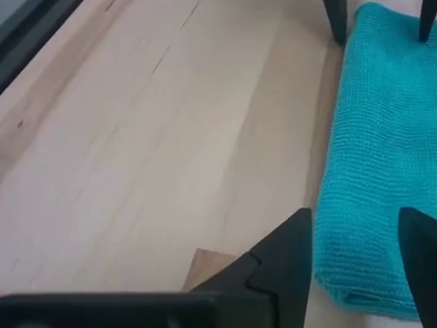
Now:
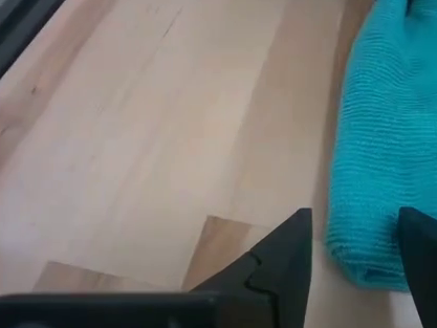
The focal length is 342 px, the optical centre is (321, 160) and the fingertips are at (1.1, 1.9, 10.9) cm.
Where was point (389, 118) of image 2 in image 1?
[376, 155]
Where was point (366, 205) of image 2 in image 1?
[350, 233]
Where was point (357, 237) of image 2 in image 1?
[341, 262]
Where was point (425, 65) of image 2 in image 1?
[411, 107]
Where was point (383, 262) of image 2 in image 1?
[364, 287]
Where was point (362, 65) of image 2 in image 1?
[352, 102]
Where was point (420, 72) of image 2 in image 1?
[406, 113]
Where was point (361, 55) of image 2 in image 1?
[351, 92]
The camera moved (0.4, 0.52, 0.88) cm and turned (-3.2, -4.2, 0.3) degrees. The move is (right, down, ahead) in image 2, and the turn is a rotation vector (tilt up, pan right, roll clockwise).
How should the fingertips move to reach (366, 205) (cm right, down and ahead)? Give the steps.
Match in image 1: (350, 233)
Lens distortion: small
With the camera's turn undone = (350, 233) rotated by (3.2, 4.2, -0.3) degrees = (375, 214)
Parallax in x = 375 − 366 = 9 px, too small to triangulate
Depth by eye ≈ 11.5 cm
Right of the camera = (x − centre x) × depth / focal length = (366 − 321) × 11.5 / 342 = 1.5 cm
Down from the camera = (y − centre y) × depth / focal length = (205 − 160) × 11.5 / 342 = 1.5 cm
From the fingertips = (right, down, depth) − fingertips = (1.5, 1.5, 11.5) − (1.1, 1.9, 10.9) = (0.4, -0.4, 0.6) cm
Between the fingers? maybe
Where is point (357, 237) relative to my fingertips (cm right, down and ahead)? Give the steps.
Match in image 1: (341, 262)
Lens distortion: small
With the camera's turn undone = (341, 262) rotated by (3.2, 4.2, -0.3) degrees = (366, 242)
Parallax in x = 366 − 357 = 9 px, too small to triangulate
Depth by eye ≈ 11.0 cm
Right of the camera = (x − centre x) × depth / focal length = (357 − 321) × 11.0 / 342 = 1.2 cm
Down from the camera = (y − centre y) × depth / focal length = (237 − 160) × 11.0 / 342 = 2.5 cm
From the fingertips = (right, down, depth) − fingertips = (1.2, 2.5, 11.0) − (1.1, 1.9, 10.9) = (0.1, 0.6, 0.1) cm
Between the fingers? yes
